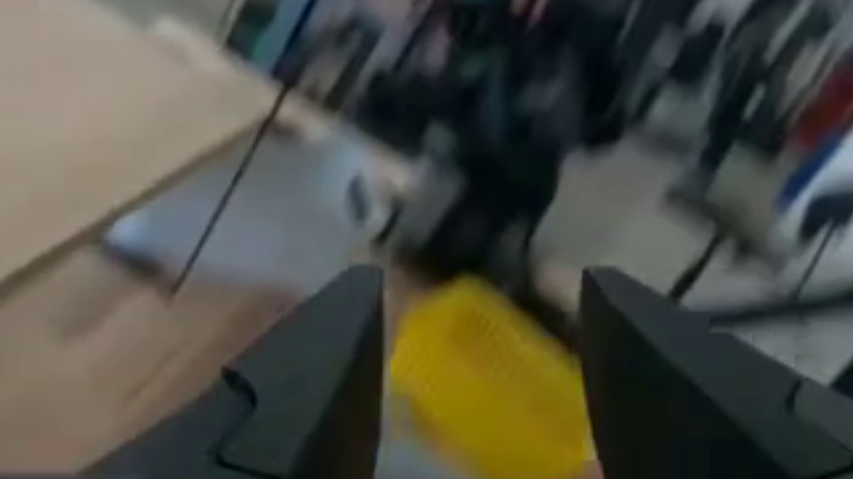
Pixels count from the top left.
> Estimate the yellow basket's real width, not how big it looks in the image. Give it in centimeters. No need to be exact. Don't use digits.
fifteen centimetres
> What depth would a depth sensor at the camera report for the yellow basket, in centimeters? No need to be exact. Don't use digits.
fifty-eight centimetres
